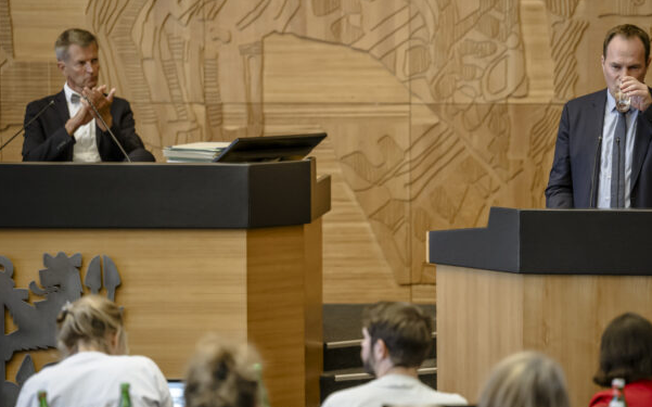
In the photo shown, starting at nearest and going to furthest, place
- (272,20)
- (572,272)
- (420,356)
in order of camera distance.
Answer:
(420,356) < (572,272) < (272,20)

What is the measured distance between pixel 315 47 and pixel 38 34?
1.85 meters

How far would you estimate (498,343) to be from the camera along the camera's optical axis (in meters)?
8.60

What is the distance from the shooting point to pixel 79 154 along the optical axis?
10494 millimetres

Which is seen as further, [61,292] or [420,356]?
[61,292]

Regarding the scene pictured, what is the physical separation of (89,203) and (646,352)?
10.5 ft

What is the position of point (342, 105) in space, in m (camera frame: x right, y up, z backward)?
(0.11, 0.66, -15.17)

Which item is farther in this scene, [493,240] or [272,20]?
[272,20]

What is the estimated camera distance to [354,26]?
15.1 meters

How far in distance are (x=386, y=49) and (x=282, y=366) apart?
5.99 meters

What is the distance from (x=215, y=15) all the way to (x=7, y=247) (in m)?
6.03

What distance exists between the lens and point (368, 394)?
638 cm

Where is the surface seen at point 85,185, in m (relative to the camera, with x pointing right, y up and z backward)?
(-0.97, 0.07, -9.03)

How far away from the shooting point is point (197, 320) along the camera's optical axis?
9113 millimetres

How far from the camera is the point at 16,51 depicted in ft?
48.4

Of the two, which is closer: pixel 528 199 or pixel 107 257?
pixel 107 257

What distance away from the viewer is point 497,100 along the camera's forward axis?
50.0 ft

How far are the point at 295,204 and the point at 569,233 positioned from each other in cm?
151

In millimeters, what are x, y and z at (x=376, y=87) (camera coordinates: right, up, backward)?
(345, 786, -15164)

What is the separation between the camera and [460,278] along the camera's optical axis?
9.03 m

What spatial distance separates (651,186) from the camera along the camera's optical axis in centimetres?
941

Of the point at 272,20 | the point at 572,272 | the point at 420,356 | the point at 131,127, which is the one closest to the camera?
the point at 420,356

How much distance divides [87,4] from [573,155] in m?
5.79
